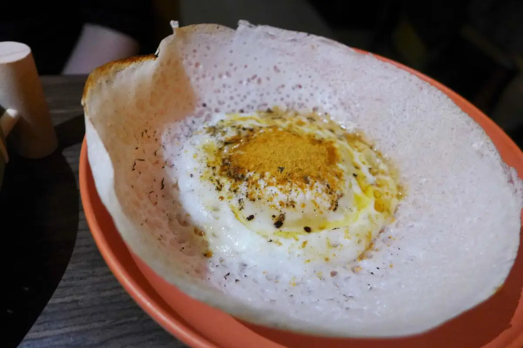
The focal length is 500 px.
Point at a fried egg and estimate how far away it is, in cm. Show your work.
Position in the image: (286, 187)
Edges: (183, 171), (396, 204)
Apparent size = sqrt((396 - 183)^2 + (204 - 171)^2) = 216 px
Real size ≈ 8.5 cm
Distance from the camera = focal length * real size / apparent size = 500 * 8.5 / 216 = 19.7 cm
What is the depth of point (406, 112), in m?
0.22
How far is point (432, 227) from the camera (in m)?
0.19
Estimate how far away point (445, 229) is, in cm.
18.6
